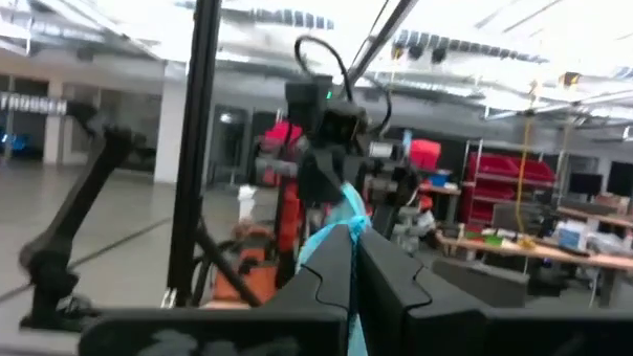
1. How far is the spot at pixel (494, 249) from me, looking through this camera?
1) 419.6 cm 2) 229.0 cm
2)
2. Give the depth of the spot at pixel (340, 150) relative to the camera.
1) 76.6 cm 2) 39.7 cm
2)
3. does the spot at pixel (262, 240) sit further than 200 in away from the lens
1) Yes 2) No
2)
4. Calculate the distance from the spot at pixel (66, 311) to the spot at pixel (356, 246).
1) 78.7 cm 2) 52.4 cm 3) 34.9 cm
1)
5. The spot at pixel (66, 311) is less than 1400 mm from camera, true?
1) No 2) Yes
2)
